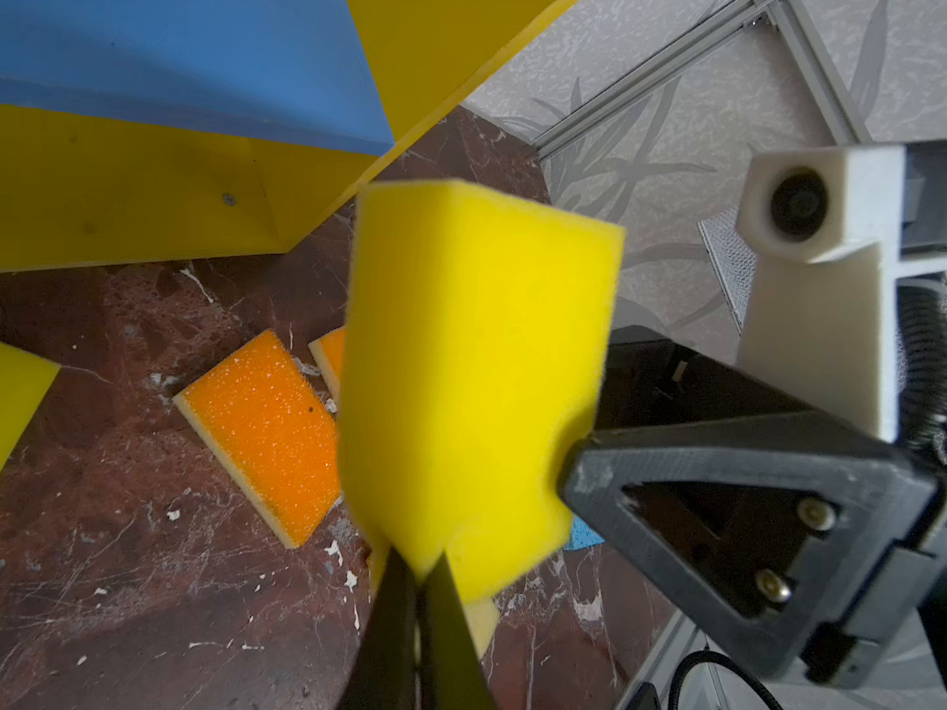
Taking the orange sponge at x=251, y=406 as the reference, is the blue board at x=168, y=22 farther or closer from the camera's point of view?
closer
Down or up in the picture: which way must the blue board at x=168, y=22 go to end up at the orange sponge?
down
